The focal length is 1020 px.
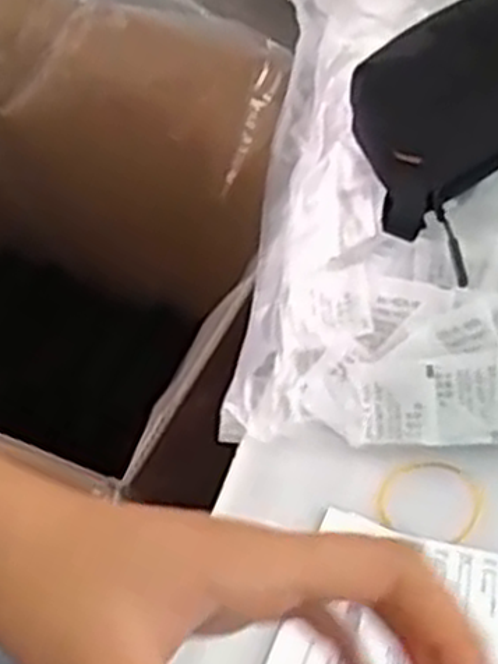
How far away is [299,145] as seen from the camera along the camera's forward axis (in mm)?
607

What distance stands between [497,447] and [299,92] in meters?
0.27

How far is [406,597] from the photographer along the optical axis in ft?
0.85

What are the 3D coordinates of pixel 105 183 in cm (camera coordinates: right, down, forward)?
(-15.5, -16.0, 110.1)

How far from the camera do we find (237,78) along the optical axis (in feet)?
3.23

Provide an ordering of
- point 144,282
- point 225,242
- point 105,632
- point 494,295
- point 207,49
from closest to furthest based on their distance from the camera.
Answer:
point 105,632
point 494,295
point 207,49
point 225,242
point 144,282

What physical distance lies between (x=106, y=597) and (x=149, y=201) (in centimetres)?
86.9

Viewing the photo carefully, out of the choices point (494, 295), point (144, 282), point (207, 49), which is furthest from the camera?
point (144, 282)

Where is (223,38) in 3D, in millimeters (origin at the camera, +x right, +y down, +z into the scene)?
(-24, -283, 986)

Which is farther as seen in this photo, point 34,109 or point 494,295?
point 34,109

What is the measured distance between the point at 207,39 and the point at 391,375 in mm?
599

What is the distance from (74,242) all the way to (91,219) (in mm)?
56

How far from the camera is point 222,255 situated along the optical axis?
1112 millimetres

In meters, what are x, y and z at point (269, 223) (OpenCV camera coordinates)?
(0.013, -0.065, 0.611)

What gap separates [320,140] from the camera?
0.59 m

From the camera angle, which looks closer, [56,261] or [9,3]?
[9,3]

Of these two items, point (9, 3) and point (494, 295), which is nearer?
point (494, 295)

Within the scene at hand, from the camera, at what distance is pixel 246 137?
39.55 inches

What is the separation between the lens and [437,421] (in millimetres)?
480

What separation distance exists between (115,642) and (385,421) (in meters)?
0.26

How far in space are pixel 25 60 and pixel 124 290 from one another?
0.33 m

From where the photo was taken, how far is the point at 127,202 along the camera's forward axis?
111.3 centimetres

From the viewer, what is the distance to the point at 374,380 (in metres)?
0.48
